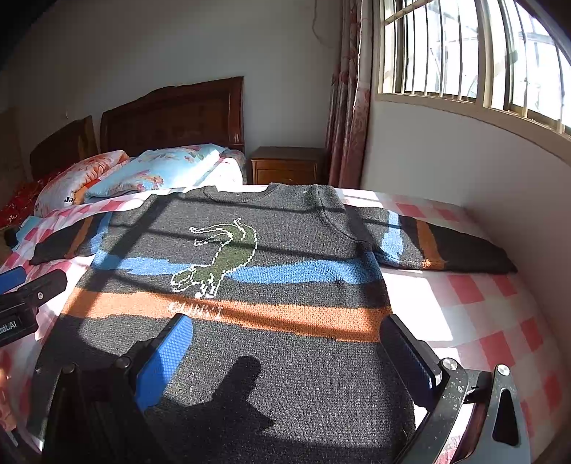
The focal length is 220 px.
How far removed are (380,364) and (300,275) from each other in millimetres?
133

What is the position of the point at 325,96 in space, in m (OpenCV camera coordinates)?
(0.286, -0.990, 1.400)

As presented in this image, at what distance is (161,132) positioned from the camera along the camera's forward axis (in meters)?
1.426

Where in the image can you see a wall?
(487, 183)

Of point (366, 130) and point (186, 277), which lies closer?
point (186, 277)

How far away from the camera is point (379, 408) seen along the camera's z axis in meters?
0.124

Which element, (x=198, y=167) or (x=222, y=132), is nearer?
(x=198, y=167)

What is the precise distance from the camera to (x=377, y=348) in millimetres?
173

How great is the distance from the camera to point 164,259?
0.270 metres

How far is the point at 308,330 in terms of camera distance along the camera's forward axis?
193 millimetres

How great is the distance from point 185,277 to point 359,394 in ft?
0.728

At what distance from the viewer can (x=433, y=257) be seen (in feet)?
0.904

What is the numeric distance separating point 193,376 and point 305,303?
5.13 inches

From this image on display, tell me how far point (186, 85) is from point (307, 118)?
0.967 m

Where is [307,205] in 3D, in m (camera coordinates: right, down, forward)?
(0.038, -0.046, 0.389)

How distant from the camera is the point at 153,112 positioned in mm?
1357

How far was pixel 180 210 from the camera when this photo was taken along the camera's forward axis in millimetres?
378

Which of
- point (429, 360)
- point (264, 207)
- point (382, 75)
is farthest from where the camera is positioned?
point (382, 75)
